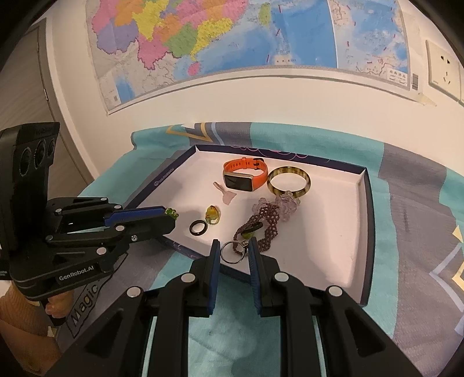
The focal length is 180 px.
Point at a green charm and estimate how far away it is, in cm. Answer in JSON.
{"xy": [171, 212], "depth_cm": 15.8}
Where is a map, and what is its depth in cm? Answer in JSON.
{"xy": [136, 68], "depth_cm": 34.2}
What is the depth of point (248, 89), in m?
0.288
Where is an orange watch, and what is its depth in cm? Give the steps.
Position in the image: (235, 181)
Edge pixels: (223, 173), (267, 175)
Apparent size = sqrt((267 - 223)^2 + (175 - 173)^2) = 44 px
Actual size: about 6.1 cm
Distance from the camera = focal length * actual size / apparent size = 180 * 6.1 / 44 = 25.0 cm
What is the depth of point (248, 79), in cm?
27.2
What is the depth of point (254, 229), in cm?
17.9
